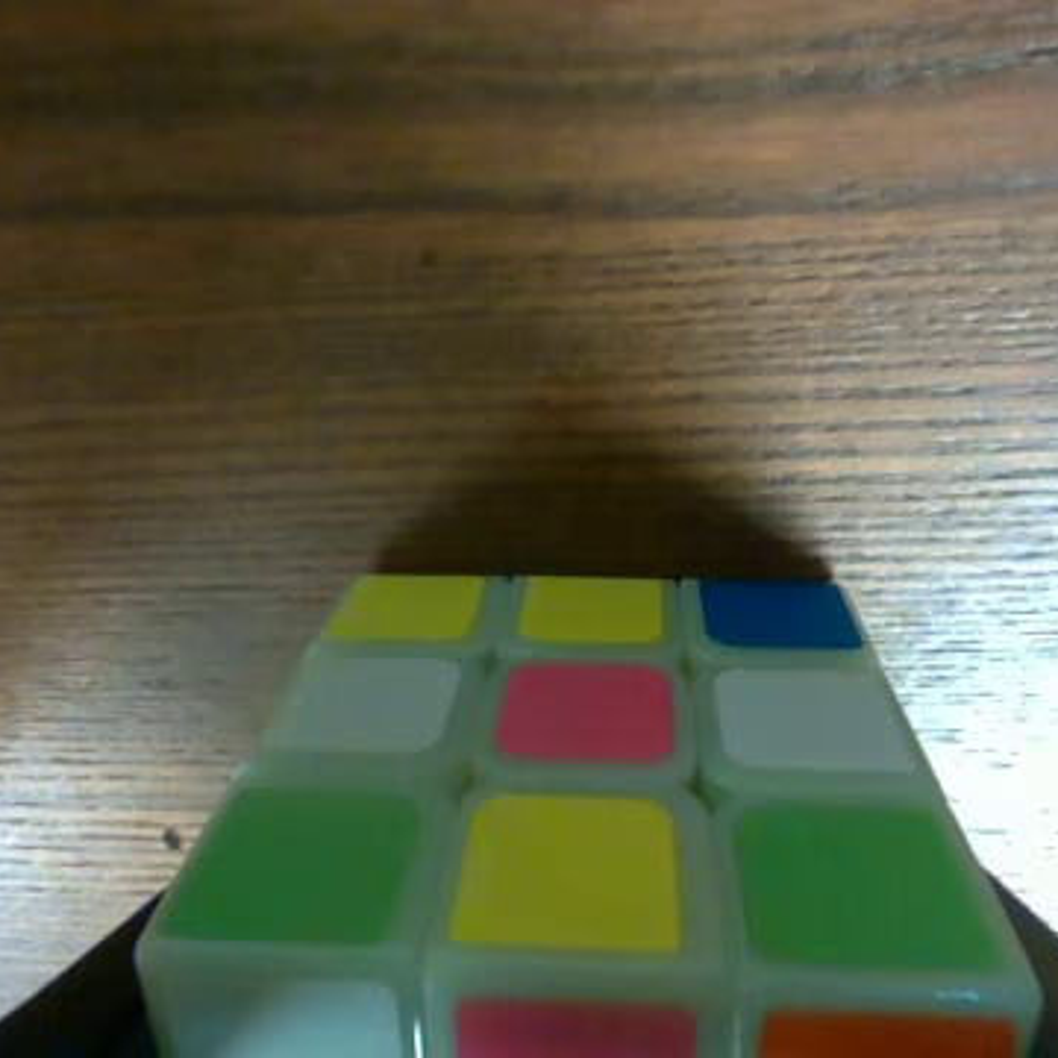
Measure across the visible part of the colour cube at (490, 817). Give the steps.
Physical span ≈ 5.5 cm
Edges: (213, 817), (950, 817)
Span in pixels = 950 − 213 = 737 px
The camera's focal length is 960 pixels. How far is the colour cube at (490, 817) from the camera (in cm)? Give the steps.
Depth = focal length × physical span / span in pixels = 960 × 5.5 / 737 = 7.2 cm
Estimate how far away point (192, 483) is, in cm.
11.1
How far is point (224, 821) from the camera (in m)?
0.071
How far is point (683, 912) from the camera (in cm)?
6.2
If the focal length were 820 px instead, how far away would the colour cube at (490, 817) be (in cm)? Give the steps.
Depth = focal length × physical span / span in pixels = 820 × 5.5 / 737 = 6.1 cm
